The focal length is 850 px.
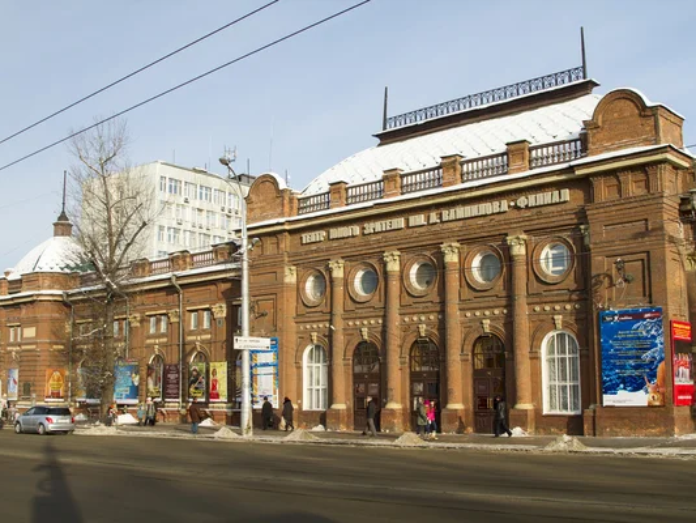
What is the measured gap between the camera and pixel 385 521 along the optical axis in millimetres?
11484

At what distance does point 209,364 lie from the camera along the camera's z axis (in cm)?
4369

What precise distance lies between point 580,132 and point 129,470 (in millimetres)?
19999

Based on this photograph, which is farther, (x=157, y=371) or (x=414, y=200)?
(x=157, y=371)

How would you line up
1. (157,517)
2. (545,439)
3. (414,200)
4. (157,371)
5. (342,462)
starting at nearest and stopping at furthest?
(157,517), (342,462), (545,439), (414,200), (157,371)

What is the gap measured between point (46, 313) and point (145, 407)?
12.6 meters

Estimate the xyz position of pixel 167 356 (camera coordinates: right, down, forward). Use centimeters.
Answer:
(-992, 521, 4670)

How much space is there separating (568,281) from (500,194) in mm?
4195

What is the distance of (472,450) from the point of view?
25.8 metres

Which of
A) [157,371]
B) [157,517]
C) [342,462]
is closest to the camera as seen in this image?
[157,517]

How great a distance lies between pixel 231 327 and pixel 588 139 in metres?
20.9

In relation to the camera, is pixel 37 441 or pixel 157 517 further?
pixel 37 441

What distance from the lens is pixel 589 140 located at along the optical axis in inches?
1170

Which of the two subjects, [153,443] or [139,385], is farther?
[139,385]

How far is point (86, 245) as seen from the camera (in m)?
45.0

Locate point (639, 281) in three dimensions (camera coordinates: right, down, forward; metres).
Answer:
(9.67, 0.67, 28.15)

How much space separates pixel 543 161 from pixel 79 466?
19689 millimetres

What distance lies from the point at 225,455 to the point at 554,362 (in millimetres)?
12824

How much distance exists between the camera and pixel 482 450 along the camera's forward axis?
25731 mm

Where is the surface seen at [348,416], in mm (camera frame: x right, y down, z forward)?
(0, 6625, 36312)

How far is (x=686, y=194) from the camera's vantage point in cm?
2838

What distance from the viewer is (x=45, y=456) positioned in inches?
914

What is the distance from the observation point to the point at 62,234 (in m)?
61.0
